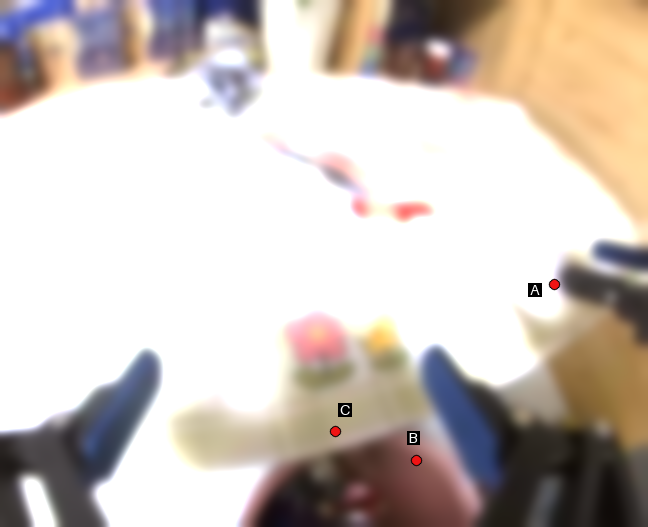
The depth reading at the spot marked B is 0.327 metres.
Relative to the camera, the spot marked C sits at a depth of 0.170 metres.
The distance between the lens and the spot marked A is 0.285 metres.
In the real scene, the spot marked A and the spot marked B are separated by 0.246 metres, point to point.
